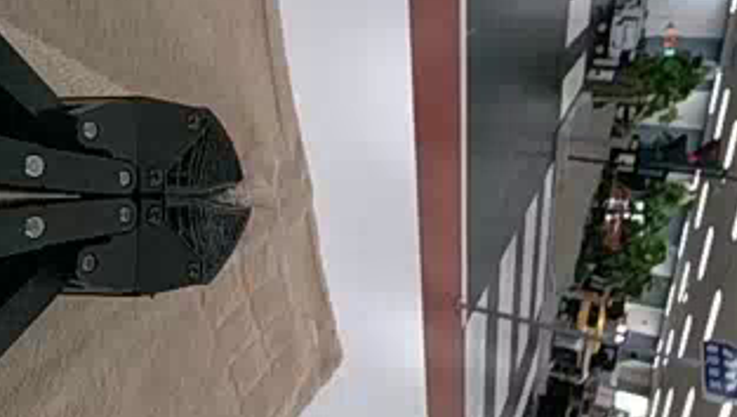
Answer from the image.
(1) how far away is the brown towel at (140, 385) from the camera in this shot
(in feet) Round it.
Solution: 1
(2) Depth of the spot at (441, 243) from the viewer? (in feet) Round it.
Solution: 10
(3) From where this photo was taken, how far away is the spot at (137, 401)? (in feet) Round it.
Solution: 1
